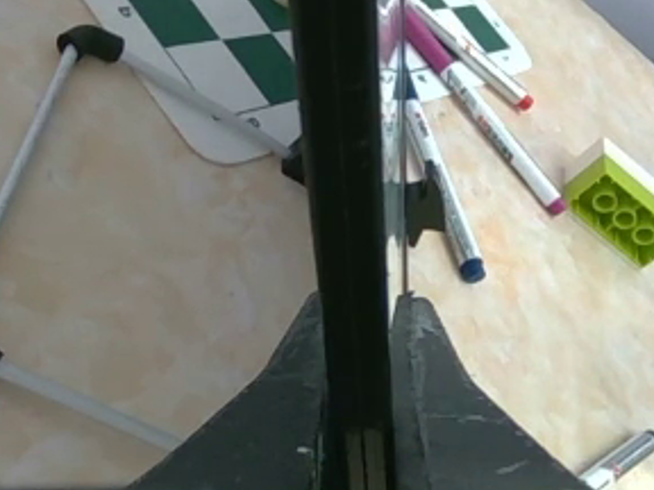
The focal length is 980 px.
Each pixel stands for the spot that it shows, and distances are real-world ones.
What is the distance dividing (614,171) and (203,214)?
274 millimetres

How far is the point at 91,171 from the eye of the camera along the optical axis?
1.099ft

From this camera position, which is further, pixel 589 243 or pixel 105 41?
pixel 589 243

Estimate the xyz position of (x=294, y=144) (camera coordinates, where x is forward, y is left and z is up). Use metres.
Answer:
(0.415, 0.014, 0.043)

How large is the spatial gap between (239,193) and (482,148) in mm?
193

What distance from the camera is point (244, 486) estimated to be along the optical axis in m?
0.081

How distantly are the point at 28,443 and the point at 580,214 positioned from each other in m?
0.368

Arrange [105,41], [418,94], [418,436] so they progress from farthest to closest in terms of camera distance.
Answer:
[418,94]
[105,41]
[418,436]

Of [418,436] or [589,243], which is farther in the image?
[589,243]

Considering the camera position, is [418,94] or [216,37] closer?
[216,37]

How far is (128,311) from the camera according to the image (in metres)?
0.310

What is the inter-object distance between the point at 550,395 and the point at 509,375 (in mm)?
26

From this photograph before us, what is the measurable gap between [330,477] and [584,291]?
17.02 inches

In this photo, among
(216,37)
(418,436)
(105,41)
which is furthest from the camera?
(216,37)

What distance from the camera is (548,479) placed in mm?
81

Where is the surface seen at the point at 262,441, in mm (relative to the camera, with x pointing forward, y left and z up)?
(91, 6, -18)

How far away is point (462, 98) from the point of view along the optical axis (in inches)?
21.20

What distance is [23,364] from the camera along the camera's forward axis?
27.8 cm

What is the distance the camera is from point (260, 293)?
353 mm

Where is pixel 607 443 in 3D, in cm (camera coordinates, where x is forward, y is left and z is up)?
(43.5, -12.5, -8.8)

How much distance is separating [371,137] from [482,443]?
0.104 feet

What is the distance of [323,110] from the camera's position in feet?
0.244

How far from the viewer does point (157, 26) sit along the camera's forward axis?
1.325 feet
